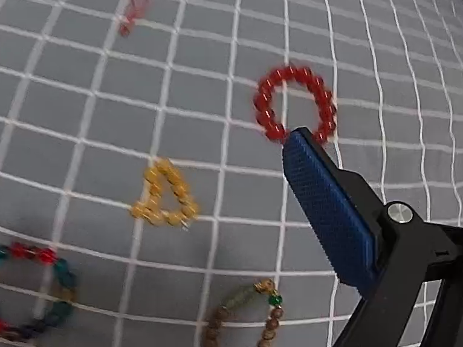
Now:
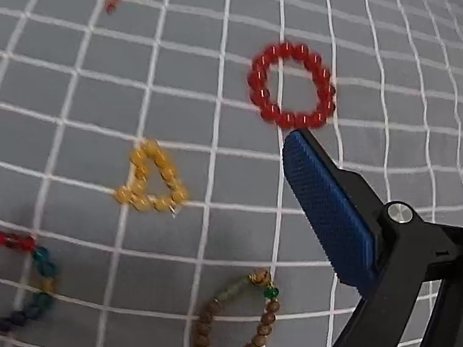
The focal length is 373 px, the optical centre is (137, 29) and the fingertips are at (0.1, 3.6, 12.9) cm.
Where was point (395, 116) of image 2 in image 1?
[392, 135]
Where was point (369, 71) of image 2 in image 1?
[369, 92]
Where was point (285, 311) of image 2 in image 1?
[288, 317]
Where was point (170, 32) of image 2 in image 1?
[181, 56]
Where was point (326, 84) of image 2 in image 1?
[328, 105]
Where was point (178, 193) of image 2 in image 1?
[189, 208]
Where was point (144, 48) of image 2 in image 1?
[157, 70]
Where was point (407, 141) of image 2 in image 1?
[403, 158]
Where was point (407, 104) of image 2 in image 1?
[404, 123]
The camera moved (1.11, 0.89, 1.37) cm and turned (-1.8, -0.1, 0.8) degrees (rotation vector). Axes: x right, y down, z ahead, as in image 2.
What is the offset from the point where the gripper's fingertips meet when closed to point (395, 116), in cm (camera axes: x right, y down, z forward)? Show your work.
Match in image 1: (392, 135)
Lens distortion: too large to triangulate
Depth ≈ 25.0 cm
Right of the camera ≈ 21.5 cm
Down from the camera ≈ 7.2 cm
Offset = (right, down, depth) - fingertips = (21.5, 7.2, 25.0) - (0.1, 3.6, 12.9) = (21.4, 3.6, 12.1) cm
Between the fingers? no
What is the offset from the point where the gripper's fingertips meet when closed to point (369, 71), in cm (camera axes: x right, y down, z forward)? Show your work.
Match in image 1: (369, 92)
Lens distortion: too large to triangulate
Depth ≈ 27.5 cm
Right of the camera ≈ 20.0 cm
Down from the camera ≈ 3.5 cm
Offset = (right, down, depth) - fingertips = (20.0, 3.5, 27.5) - (0.1, 3.6, 12.9) = (19.9, -0.1, 14.6) cm
Between the fingers? no
